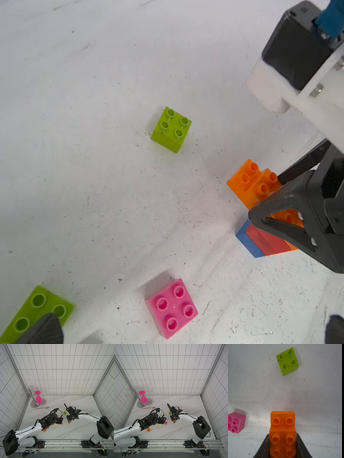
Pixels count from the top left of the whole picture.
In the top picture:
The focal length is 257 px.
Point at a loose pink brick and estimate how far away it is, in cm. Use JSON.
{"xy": [172, 308], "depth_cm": 20.5}
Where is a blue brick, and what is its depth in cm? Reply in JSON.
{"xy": [245, 239], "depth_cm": 26.0}
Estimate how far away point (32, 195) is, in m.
0.21
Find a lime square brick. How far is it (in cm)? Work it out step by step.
Pixel: (170, 128)
Edges: (163, 146), (180, 114)
Span in pixels = √((180 - 163)² + (146 - 114)²) = 36 px
Physical span ≈ 3.5 cm
Depth = focal length × physical span / span in pixels = 257 × 3.5 / 36 = 25.0 cm
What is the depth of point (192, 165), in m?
0.28
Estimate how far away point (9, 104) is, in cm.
22.5
